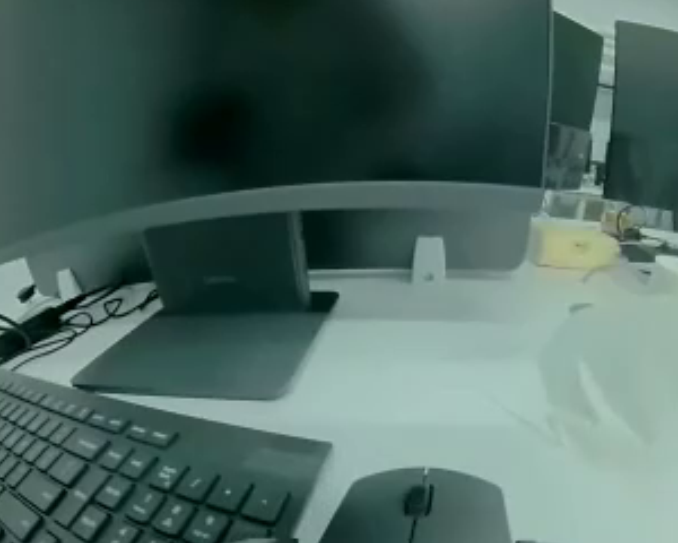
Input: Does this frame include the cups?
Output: no
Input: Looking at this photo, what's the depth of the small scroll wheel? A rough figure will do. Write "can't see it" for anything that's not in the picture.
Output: Close to 96 millimeters.
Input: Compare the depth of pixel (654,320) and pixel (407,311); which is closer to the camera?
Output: Pixel (654,320).
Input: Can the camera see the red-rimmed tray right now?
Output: no
